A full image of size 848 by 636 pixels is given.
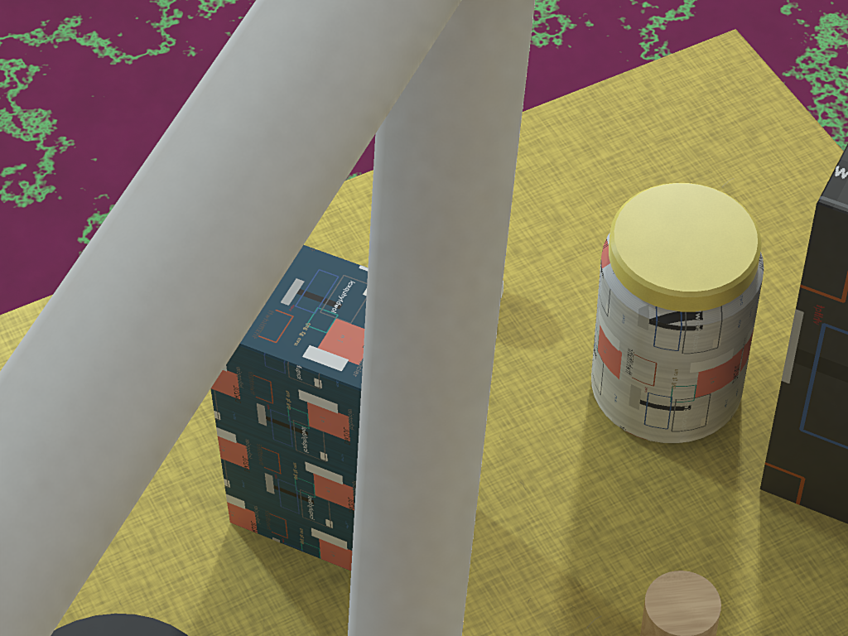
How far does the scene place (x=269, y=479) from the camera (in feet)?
3.46

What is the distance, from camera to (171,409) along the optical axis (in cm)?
46.3

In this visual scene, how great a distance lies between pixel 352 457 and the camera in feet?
3.30

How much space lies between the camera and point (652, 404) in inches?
43.47

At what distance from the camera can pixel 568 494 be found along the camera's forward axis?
3.658ft

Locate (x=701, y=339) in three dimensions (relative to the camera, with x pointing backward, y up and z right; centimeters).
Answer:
(-106.0, -1.1, 13.6)

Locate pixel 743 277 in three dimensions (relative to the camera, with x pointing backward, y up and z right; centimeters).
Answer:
(-104.5, 2.0, 15.4)

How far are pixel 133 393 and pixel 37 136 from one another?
1821 mm

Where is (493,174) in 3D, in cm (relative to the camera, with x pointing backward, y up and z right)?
(-58.6, 3.9, 1.9)

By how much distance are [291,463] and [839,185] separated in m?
0.29

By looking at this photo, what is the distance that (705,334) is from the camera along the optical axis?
105.8 cm

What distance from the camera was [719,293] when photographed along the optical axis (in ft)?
3.41

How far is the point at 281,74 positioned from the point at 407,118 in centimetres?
9.6

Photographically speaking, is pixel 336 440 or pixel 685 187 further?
pixel 685 187

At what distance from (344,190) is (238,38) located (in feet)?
2.48

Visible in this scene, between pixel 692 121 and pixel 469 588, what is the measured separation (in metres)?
0.35

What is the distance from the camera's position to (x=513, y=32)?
554 millimetres

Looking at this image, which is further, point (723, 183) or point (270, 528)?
point (723, 183)

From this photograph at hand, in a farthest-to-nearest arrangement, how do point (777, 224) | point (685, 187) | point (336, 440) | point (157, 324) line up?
point (777, 224)
point (685, 187)
point (336, 440)
point (157, 324)

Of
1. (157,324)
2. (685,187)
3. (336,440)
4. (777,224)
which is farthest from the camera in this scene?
(777,224)

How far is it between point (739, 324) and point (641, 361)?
0.05m

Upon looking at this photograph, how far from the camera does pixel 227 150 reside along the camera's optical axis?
1.552 ft

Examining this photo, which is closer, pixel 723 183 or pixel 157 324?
pixel 157 324
